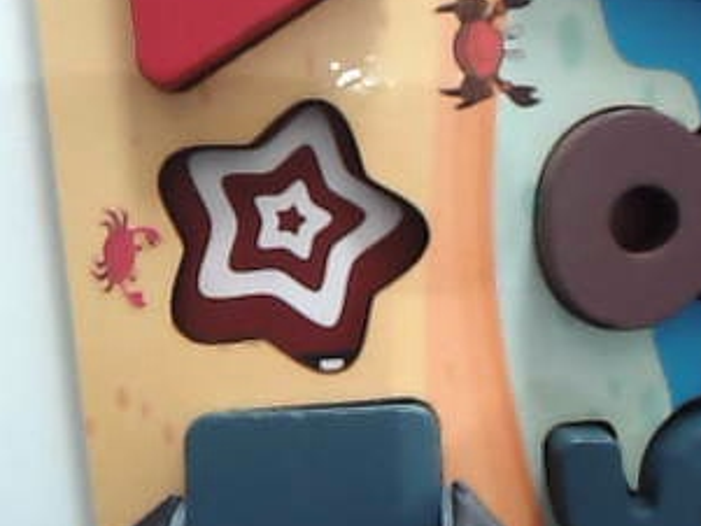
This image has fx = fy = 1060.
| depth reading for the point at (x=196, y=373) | 0.137 metres. |
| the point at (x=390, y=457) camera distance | 0.125 metres. |
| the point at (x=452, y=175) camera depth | 0.133 metres. |
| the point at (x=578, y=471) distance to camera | 0.133 metres. |
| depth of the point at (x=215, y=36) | 0.124 metres. |
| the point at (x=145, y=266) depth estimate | 0.135 metres. |
